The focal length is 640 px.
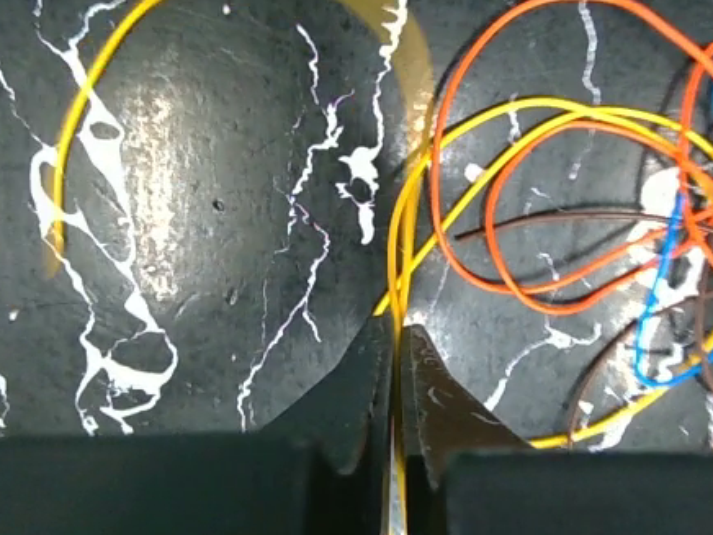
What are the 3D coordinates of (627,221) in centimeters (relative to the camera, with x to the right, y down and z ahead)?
(7.8, -1.3, 17.9)

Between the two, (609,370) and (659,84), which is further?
(609,370)

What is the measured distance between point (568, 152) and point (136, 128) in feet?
0.377

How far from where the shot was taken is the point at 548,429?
197mm

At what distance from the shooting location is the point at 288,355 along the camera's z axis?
0.186 m

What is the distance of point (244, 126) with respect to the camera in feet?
0.549

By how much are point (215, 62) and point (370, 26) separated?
4.0cm

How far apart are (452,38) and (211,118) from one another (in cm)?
6.5

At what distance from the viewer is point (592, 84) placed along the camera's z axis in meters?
0.167

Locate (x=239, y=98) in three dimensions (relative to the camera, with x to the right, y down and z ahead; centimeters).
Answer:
(-3.0, -4.3, 16.5)

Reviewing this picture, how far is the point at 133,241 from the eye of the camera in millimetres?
175

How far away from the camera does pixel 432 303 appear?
184 mm

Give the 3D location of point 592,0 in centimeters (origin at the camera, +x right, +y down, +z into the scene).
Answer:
(6.2, -7.0, 16.1)

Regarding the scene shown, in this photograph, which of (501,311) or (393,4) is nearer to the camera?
(393,4)

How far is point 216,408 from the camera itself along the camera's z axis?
0.624 ft

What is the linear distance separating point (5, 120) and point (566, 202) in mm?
149

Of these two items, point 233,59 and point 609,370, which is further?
point 609,370

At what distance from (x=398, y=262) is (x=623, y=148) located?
0.071 metres

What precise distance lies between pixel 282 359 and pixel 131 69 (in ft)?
0.285

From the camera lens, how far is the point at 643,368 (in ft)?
0.633

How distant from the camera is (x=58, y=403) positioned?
0.188 meters
